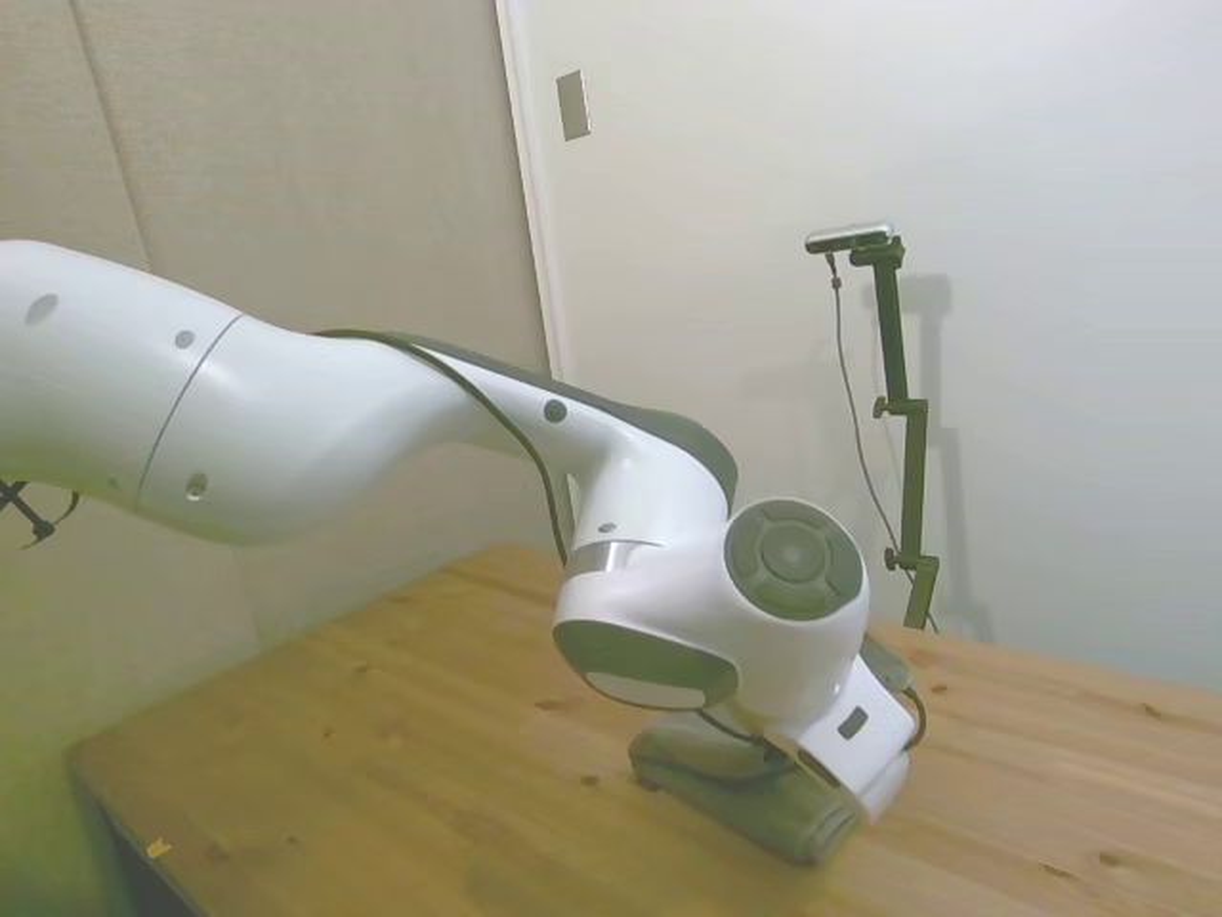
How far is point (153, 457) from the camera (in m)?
0.348
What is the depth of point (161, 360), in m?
0.326
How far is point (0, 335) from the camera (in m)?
0.309
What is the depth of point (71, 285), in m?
0.323
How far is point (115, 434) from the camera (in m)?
0.323
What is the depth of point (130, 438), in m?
0.324
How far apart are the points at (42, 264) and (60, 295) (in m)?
0.019
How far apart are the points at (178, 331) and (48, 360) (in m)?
0.049
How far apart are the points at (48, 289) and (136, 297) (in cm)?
3.2
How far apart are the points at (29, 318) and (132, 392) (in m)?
0.049
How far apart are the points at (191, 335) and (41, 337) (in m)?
0.055
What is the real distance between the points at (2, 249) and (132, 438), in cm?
9.9
